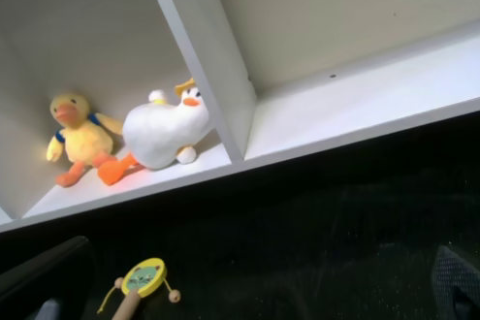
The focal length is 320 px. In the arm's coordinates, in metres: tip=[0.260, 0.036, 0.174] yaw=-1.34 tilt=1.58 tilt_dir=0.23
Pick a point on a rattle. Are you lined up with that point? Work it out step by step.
Rattle: pixel (140, 281)
Where the gripper would land, going straight down: below the image
Error right in the image ≈ -0.188 m
Error up in the image ≈ 0.157 m
Image right, in the arm's axes = (cos(yaw), sin(yaw)) = (cos(-1.34), sin(-1.34)) = (0.229, -0.973)
Image up, in the arm's axes = (-sin(yaw), cos(yaw)) = (0.973, 0.229)
Move = error right · image right + error up · image up = -0.188 · (0.229, -0.973) + 0.157 · (0.973, 0.229) = (0.110, 0.219) m
Target = tip + move = (0.260, 0.036) + (0.110, 0.219) = (0.370, 0.255) m
Distance to move = √(0.110² + 0.219²) = 0.245 m
Lined up (within 0.02 m)? 0.245 ≥ 0.02, so no
